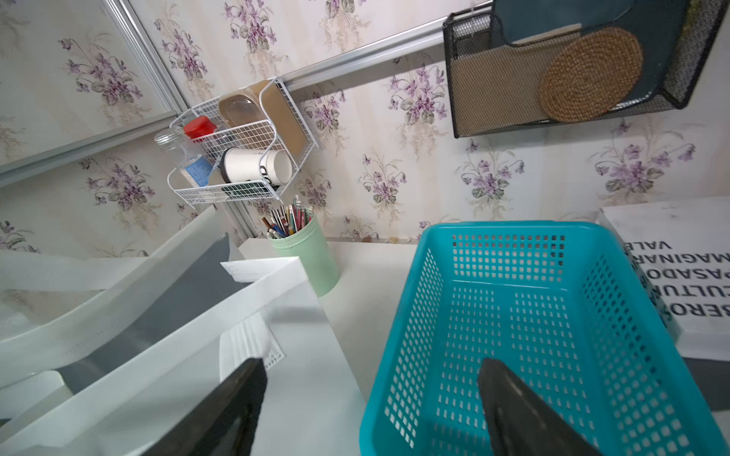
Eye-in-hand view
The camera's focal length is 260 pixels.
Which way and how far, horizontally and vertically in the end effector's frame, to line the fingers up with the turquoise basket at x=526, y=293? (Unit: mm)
You'd move 262 mm to the right and 197 mm down.
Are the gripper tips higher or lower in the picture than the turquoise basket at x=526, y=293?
The gripper tips are lower in the picture.
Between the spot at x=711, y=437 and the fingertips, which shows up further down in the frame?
In the frame, the spot at x=711, y=437 appears further down.
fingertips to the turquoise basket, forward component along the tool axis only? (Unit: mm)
Something like 276 mm.
